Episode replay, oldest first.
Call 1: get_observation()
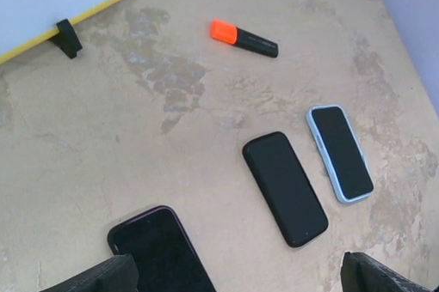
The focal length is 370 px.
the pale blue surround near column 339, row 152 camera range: 55.3 centimetres
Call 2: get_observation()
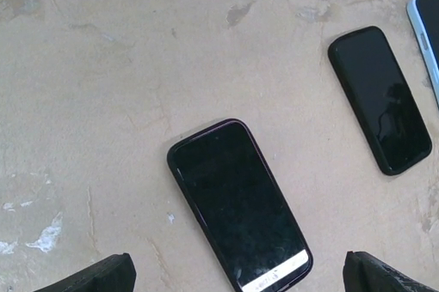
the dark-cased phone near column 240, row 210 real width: 7.5 centimetres
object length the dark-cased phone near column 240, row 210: 15.2 centimetres
